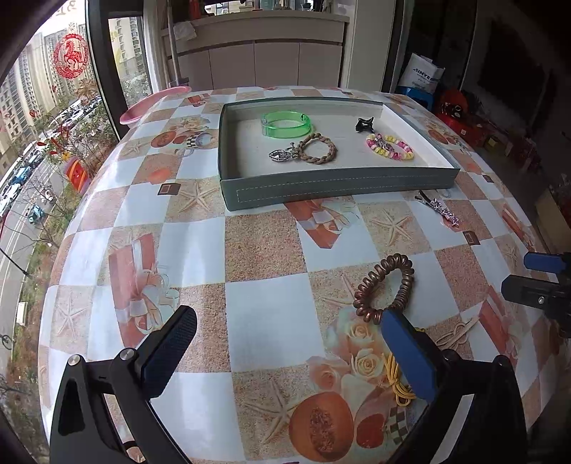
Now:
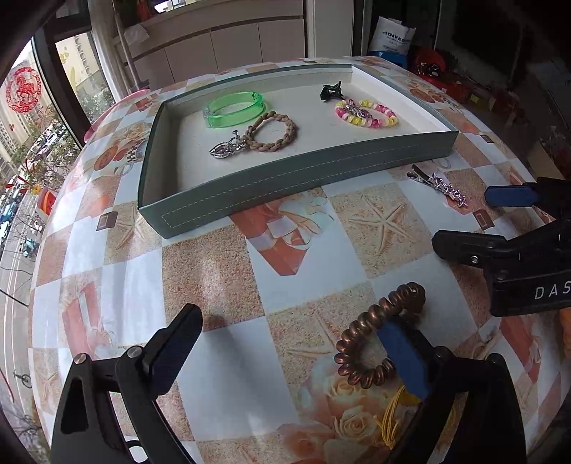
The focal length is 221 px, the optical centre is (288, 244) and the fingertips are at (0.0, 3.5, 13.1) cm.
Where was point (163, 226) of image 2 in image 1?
[233, 200]
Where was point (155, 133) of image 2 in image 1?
[221, 129]
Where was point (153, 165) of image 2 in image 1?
[223, 154]
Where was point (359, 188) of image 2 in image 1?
[378, 201]
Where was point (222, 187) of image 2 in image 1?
[282, 181]
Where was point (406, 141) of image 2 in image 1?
[417, 172]
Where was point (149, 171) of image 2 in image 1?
[222, 157]
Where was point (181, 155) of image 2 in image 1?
[240, 151]
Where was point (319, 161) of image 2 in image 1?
[355, 176]
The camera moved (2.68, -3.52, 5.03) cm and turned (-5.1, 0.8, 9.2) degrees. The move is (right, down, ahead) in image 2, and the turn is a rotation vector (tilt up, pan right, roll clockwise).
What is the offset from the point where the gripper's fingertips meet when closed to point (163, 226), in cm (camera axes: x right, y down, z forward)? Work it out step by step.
Same point in image 1: (233, 200)
Lens distortion: too large to triangulate
Depth ≈ 13.3 cm
Right of the camera ≈ -8.5 cm
Down from the camera ≈ -1.2 cm
Offset = (right, down, depth) - fingertips = (-8.5, -1.2, 13.3) - (0.0, 3.5, 13.1) = (-8.5, -4.7, 0.2) cm
Between the fingers? no
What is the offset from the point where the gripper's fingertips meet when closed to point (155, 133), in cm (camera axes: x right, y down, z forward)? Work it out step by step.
Same point in image 1: (221, 129)
Lens distortion: too large to triangulate
Depth ≈ 17.5 cm
Right of the camera ≈ -13.6 cm
Down from the camera ≈ -11.4 cm
Offset = (right, down, depth) - fingertips = (-13.6, -11.4, 17.5) - (0.0, 3.5, 13.1) = (-13.6, -14.9, 4.4) cm
Between the fingers? no
